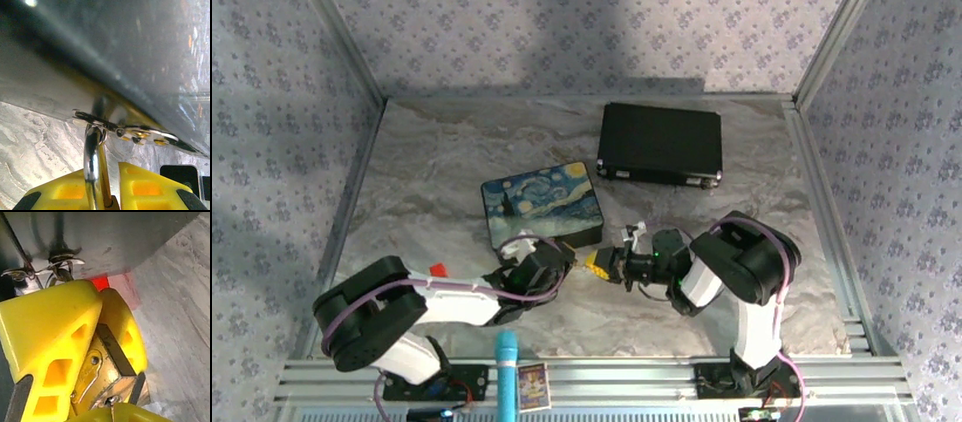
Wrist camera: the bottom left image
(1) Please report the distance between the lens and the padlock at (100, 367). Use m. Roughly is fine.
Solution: 0.13 m.
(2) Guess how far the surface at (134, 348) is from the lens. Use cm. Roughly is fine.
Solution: 13 cm.
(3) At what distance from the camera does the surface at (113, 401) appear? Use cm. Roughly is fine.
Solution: 13 cm.
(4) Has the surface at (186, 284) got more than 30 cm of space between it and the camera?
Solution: No.
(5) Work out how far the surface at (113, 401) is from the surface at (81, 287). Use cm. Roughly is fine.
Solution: 5 cm.
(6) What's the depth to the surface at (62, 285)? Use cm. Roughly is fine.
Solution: 12 cm.
